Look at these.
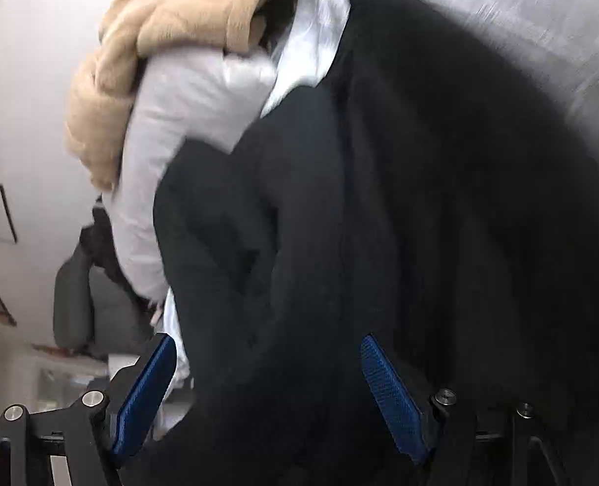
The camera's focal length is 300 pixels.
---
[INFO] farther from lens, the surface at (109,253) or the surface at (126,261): The surface at (109,253)
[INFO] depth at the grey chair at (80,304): 1.105 m
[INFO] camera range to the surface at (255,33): 0.390 m
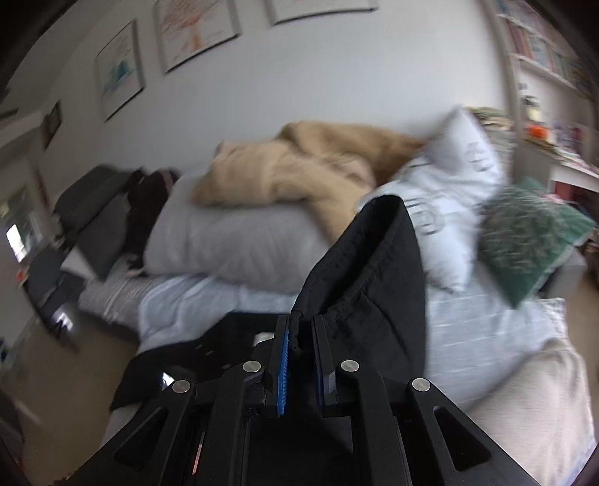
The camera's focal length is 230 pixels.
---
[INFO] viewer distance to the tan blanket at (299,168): 0.626 m
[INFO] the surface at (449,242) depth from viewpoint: 0.556 m
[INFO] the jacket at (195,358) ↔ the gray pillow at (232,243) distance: 0.349 m
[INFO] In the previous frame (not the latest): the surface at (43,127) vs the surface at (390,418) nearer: The surface at (390,418)
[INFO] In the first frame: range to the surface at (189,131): 0.443 m
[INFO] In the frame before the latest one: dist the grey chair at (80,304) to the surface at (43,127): 0.820 m
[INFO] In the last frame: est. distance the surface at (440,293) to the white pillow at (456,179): 0.411 m
